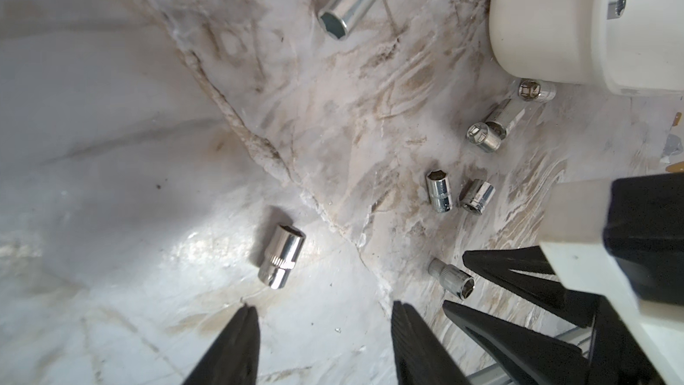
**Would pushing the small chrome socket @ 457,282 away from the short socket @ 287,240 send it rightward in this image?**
Yes

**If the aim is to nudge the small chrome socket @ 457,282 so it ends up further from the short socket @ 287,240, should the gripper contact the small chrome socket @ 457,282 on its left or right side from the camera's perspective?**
Left

